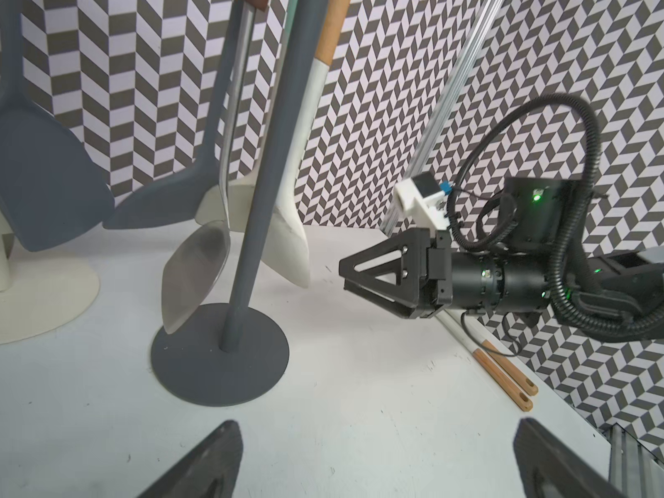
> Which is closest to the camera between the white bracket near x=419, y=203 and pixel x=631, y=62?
the white bracket near x=419, y=203
